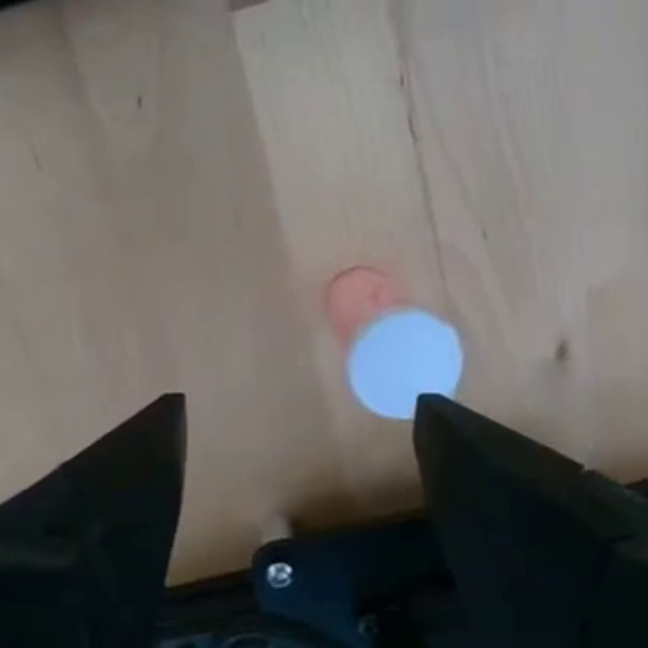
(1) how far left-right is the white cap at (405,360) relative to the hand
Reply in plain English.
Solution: With respect to the gripper tips, the lateral displacement of the white cap at (405,360) is 2.5 cm to the right.
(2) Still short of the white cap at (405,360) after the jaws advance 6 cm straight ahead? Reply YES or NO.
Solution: NO.
